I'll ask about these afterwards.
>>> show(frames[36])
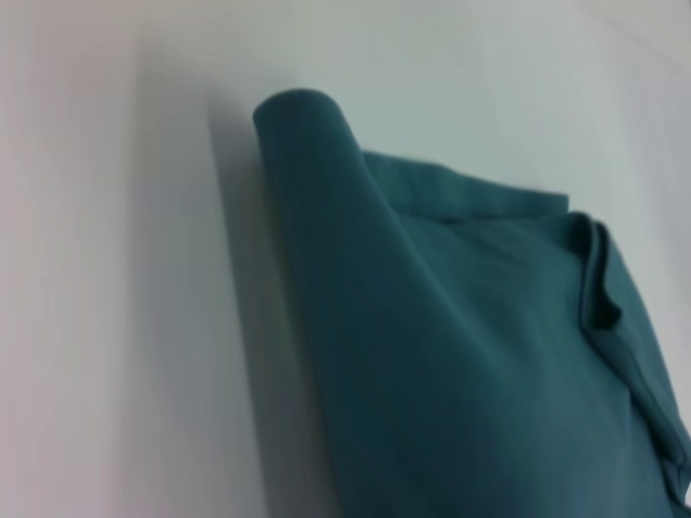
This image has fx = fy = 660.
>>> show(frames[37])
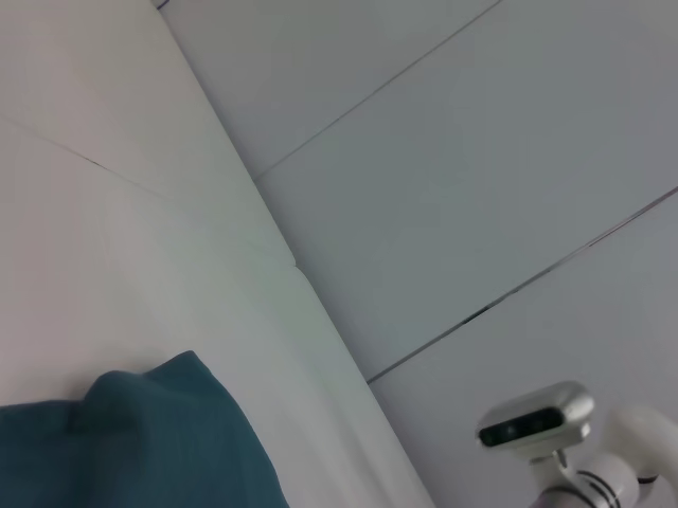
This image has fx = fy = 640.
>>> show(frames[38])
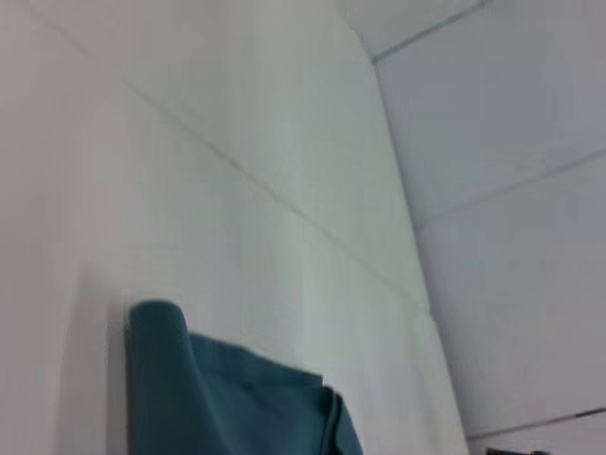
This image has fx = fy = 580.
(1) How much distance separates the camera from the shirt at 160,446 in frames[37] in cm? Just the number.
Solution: 30.2
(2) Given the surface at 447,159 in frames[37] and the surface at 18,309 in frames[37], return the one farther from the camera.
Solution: surface at 447,159 in frames[37]
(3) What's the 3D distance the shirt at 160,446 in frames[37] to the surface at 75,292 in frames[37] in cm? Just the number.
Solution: 15.0
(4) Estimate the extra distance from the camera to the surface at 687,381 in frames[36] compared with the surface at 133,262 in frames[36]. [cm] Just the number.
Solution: 28.4
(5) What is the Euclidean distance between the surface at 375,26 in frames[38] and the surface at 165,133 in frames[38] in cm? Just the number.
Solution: 82.1
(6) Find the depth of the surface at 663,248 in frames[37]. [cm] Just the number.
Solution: 82.7
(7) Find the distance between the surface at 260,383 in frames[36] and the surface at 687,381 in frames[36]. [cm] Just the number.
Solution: 38.1
